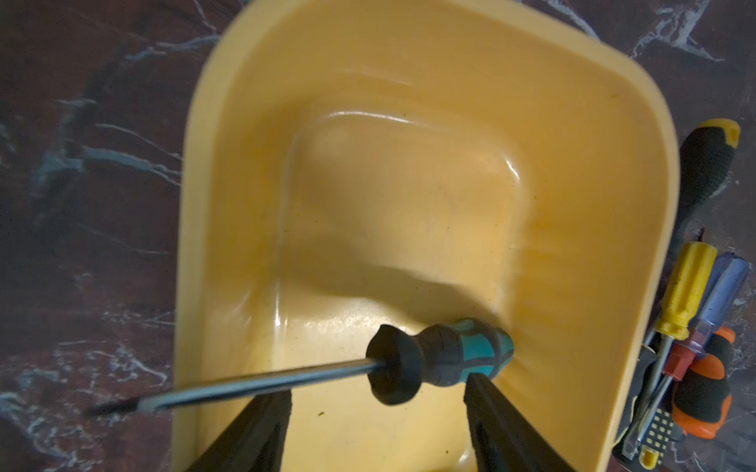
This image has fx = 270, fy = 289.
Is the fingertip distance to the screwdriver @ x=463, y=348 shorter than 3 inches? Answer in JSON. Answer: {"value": true}
